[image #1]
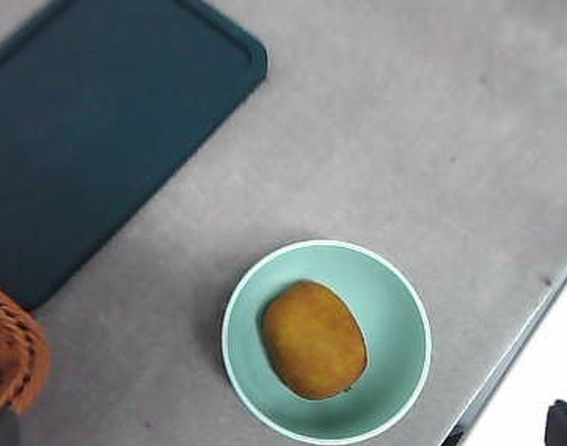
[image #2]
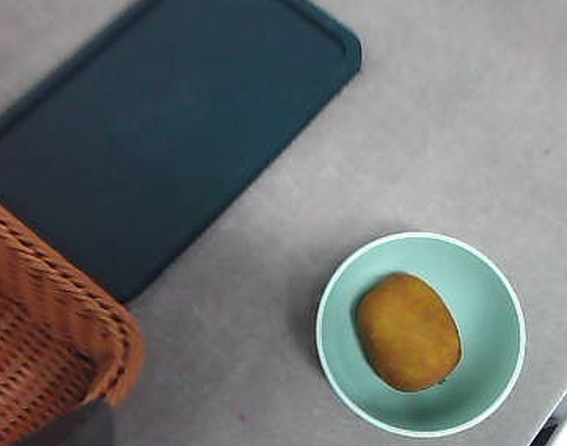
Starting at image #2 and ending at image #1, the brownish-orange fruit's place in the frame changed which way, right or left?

Left.

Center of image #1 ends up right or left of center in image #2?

Right.

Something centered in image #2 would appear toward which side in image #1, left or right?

Left.

